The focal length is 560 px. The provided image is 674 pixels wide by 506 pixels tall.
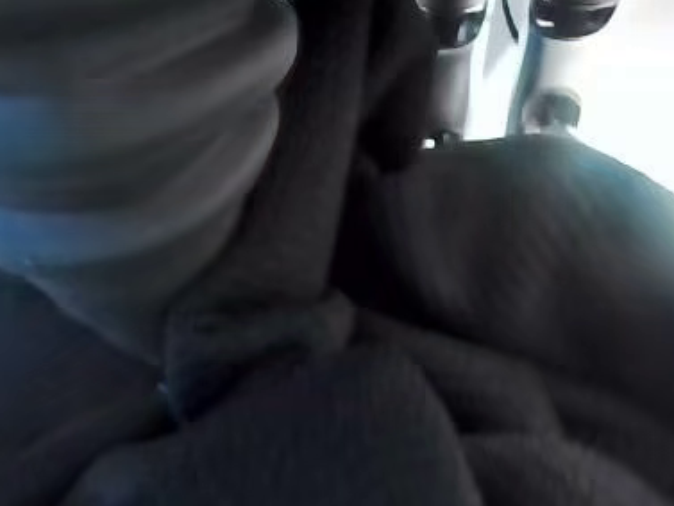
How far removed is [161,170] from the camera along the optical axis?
2.52 inches

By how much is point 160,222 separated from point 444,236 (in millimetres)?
36

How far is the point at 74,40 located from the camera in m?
0.064

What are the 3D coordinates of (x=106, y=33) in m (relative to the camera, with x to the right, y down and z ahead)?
(-0.026, -0.024, 0.067)

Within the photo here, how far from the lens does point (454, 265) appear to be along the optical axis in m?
0.072

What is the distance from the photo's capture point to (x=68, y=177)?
62 millimetres

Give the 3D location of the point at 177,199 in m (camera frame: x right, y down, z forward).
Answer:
(-0.018, -0.006, 0.065)

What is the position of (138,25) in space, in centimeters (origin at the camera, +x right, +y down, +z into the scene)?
(-2.2, -2.5, 6.5)

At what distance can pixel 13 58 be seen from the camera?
0.194ft

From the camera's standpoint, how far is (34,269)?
0.074 m

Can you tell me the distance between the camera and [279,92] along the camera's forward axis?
0.254 ft

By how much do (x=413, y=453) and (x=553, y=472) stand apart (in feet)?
0.050

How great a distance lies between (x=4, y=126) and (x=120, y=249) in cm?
1.7

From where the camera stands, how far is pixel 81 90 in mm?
59

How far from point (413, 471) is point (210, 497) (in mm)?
18

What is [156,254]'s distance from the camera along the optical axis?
0.068 meters
